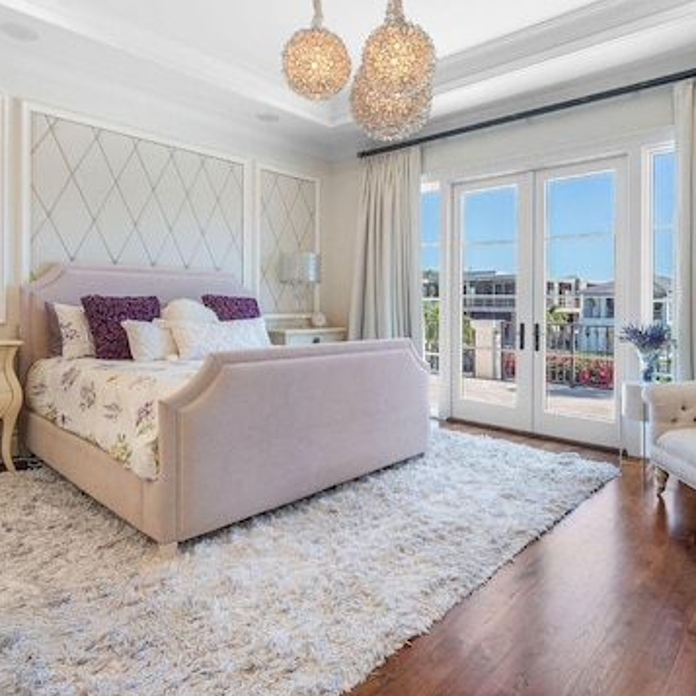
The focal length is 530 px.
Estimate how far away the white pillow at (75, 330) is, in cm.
346.1
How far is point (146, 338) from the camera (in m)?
3.426
